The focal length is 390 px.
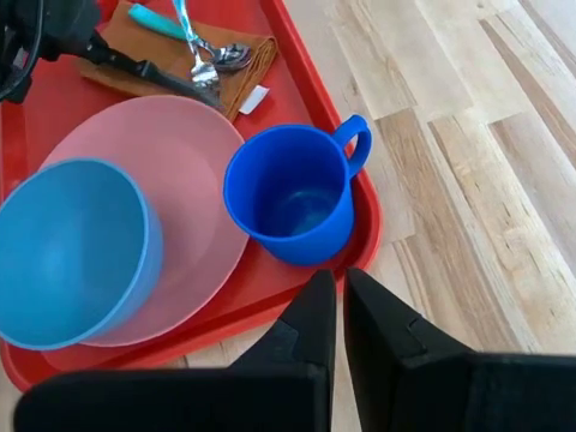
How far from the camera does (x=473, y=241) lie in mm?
309

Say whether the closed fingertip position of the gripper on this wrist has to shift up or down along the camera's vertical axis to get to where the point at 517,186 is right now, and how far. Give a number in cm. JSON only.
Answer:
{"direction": "up", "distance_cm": 4.3}

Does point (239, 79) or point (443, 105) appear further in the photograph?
point (239, 79)

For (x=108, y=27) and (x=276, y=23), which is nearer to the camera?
(x=276, y=23)

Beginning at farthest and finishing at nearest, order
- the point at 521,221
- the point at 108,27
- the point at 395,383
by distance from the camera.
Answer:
the point at 108,27 → the point at 521,221 → the point at 395,383

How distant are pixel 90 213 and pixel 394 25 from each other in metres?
0.350

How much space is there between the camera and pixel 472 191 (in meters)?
0.324

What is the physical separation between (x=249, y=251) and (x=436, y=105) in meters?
0.218

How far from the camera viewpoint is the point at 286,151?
0.297m

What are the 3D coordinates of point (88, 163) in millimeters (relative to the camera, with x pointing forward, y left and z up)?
(319, 161, 42)

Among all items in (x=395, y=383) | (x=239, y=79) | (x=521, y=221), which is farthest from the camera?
(x=239, y=79)

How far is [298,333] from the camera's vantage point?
6.8 cm

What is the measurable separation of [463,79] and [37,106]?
0.478 m

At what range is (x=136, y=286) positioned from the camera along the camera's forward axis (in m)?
0.282

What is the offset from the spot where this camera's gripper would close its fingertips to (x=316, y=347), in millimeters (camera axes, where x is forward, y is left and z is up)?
(-46, 9, -2)

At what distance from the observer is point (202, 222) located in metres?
0.360

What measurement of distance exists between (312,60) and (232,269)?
0.776 ft

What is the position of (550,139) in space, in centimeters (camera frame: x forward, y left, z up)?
(32.3, -22.2, 6.5)

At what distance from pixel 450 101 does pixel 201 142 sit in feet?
0.790

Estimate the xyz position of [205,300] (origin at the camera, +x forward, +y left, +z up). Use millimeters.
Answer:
(315, 66, -68)

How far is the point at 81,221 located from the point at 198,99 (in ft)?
0.545

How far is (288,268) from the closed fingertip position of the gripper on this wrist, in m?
0.222

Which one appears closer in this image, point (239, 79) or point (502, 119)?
point (502, 119)

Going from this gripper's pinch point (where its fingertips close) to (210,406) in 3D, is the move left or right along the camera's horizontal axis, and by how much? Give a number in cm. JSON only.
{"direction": "left", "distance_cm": 2.0}

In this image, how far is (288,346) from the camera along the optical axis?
0.063 m

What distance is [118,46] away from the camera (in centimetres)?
46.8

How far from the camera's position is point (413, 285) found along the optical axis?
0.308 metres
